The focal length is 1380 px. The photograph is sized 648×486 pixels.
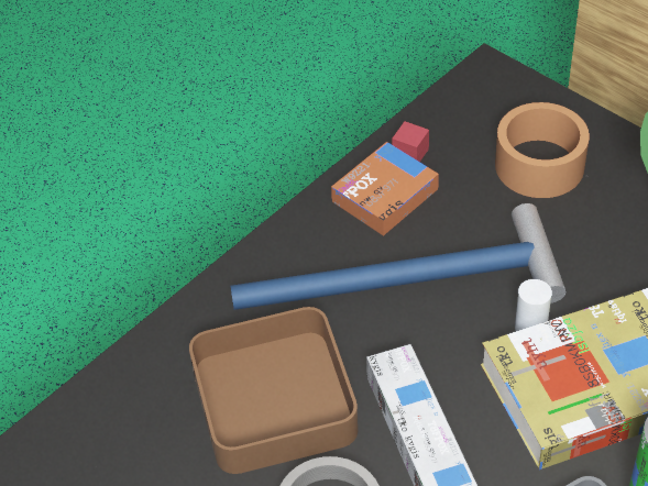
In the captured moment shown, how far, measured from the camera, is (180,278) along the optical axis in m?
2.42

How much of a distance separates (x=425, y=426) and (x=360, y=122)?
147.5cm

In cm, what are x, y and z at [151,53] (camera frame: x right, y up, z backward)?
(-35.3, 38.8, -280.9)

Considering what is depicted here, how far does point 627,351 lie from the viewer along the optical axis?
4.195ft

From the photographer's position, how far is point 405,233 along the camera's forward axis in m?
1.43

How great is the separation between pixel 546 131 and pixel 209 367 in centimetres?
45.8

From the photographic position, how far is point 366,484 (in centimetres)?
121.1

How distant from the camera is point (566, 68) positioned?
2728 mm

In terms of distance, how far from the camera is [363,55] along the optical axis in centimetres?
277.8

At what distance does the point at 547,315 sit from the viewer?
131.4 centimetres

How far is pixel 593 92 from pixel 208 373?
793mm

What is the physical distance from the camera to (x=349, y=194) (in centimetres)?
143.3

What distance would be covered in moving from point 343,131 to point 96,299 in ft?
1.93

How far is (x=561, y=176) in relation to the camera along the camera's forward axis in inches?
56.39

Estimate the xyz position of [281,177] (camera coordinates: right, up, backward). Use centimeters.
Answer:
(-8.0, 12.2, -256.7)

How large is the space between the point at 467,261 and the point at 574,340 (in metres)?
0.14

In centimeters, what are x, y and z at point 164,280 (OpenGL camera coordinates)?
(-28.0, -6.7, -241.6)
